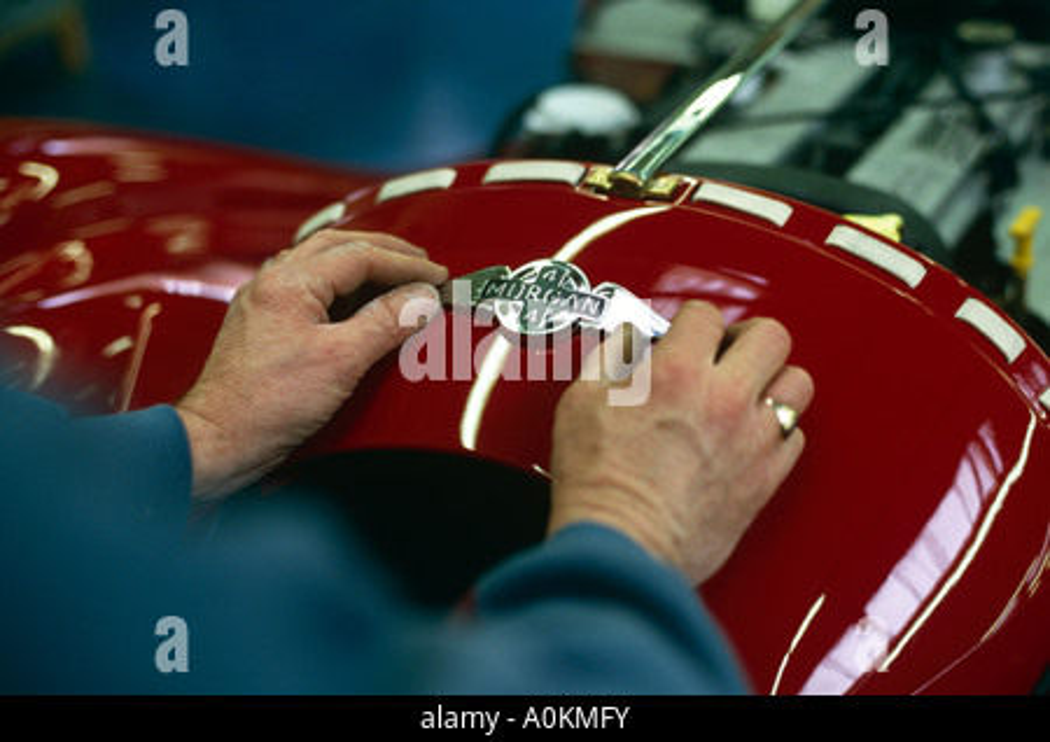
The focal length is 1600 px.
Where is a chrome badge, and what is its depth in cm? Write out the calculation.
Location: (551, 299)
Opposite edges: (446, 288), (666, 320)
Size in pixels = √((666 − 446)² + (320 − 288)²) = 222 px
True size ≈ 12.0 cm
Distance from the camera = focal length × true size ÷ size in pixels = 1600 × 12.0 ÷ 222 = 86.5 cm
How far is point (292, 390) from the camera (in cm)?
85.7
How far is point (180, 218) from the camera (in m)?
1.074
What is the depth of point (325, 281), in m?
0.888
